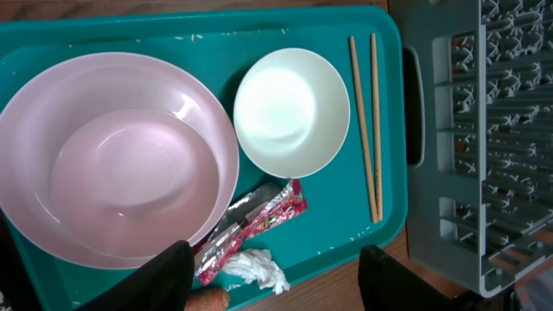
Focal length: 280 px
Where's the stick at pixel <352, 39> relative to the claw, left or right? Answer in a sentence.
Pretty sure it's right.

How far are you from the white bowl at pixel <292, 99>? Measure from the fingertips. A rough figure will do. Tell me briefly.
0.23 m from the fingertips.

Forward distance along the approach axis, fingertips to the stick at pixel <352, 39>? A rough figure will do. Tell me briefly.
Still 0.27 m.

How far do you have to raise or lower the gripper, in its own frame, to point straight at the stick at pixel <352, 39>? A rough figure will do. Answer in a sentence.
It's 0.05 m up.

